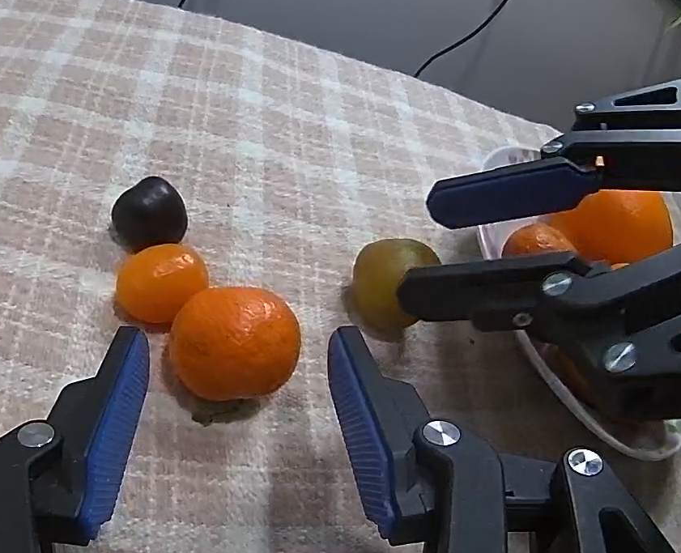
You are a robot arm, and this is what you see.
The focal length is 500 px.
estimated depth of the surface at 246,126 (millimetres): 217
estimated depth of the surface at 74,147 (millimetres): 168
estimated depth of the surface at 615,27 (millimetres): 475
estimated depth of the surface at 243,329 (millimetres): 127
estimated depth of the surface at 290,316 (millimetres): 139
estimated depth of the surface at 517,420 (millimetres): 191
